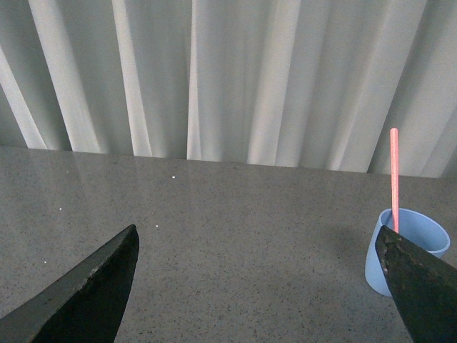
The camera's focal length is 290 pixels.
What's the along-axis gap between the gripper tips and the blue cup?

20.8cm.

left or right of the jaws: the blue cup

Right.

